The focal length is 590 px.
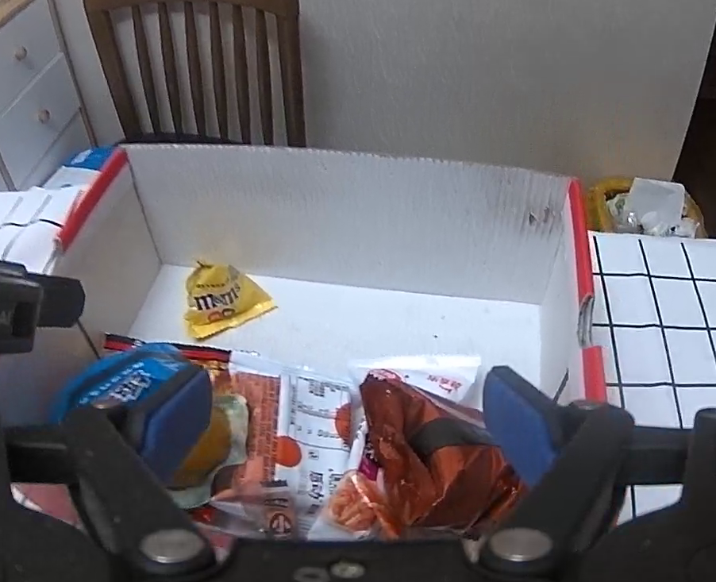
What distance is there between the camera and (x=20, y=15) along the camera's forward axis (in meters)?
0.849

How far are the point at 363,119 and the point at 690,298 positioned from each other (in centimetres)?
85.2

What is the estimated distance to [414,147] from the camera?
116.5 centimetres

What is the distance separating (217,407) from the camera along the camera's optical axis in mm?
278

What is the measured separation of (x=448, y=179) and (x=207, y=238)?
0.554 ft

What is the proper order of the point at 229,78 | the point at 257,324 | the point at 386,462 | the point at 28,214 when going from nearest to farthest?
1. the point at 386,462
2. the point at 257,324
3. the point at 28,214
4. the point at 229,78

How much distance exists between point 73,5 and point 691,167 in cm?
184.4

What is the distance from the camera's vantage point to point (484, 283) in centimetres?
37.6

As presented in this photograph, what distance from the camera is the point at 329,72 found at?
105.1cm

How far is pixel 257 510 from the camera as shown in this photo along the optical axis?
25.8 centimetres

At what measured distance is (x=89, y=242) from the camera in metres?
0.318

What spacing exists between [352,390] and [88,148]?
1075 millimetres

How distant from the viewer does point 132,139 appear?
113.2 centimetres

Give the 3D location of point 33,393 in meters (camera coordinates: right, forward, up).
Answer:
(-0.170, 0.276, -0.057)

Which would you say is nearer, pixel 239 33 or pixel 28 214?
pixel 28 214

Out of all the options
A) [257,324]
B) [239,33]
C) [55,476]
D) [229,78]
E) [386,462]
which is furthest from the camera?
[229,78]

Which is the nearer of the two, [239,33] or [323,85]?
[239,33]

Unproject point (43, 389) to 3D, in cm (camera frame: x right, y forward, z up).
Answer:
(-16.9, 28.5, -5.6)

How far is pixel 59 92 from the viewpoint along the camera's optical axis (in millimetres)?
1017

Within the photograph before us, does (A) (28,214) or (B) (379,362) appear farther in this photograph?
(A) (28,214)

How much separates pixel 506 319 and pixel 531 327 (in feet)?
0.058

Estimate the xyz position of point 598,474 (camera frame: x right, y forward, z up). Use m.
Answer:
(0.033, 0.074, -0.026)

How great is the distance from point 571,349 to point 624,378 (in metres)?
0.109
